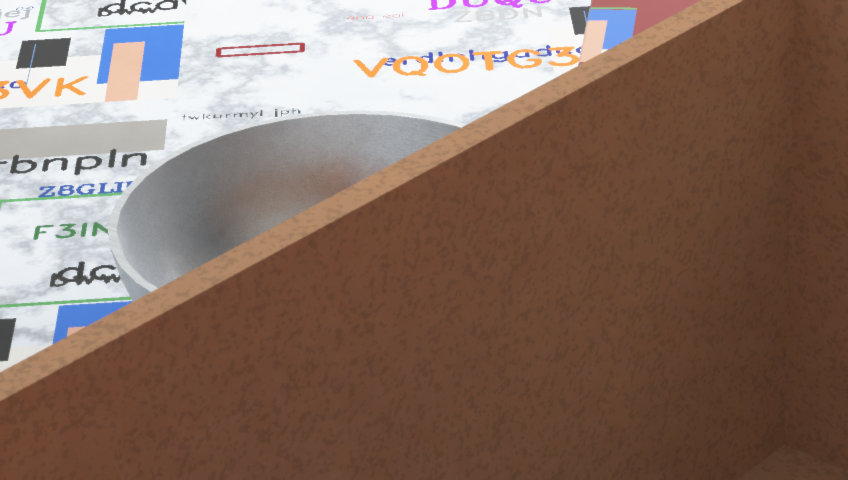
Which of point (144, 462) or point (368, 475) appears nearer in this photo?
point (144, 462)

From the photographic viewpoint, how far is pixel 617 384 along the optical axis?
2.474ft

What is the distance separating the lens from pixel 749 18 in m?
0.75

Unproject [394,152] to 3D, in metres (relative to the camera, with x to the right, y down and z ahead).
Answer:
(-0.011, -0.032, 0.939)

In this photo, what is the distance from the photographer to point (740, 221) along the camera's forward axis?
2.547ft

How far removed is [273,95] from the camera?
1092mm

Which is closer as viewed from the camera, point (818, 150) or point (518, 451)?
point (518, 451)

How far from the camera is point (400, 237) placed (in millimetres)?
658

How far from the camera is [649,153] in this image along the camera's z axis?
28.73 inches

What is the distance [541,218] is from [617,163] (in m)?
0.03

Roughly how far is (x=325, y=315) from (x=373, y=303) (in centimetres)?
1.8

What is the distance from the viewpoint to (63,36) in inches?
45.51

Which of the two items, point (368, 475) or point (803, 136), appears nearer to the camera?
point (368, 475)

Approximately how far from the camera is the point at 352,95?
1.09 meters

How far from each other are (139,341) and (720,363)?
251mm

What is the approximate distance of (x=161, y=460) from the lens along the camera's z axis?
617 mm

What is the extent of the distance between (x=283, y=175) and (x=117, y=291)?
0.08 m

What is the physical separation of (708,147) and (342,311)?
15.2 cm

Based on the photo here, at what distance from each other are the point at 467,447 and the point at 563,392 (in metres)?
0.04

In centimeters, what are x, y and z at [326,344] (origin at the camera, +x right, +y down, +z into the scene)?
(-2.5, 2.6, 65.0)

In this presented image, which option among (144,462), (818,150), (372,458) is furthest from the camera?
(818,150)

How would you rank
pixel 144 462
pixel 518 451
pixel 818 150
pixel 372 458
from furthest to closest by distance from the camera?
pixel 818 150
pixel 518 451
pixel 372 458
pixel 144 462

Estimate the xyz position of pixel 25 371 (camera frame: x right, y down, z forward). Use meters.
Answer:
(-0.090, 0.030, 0.582)
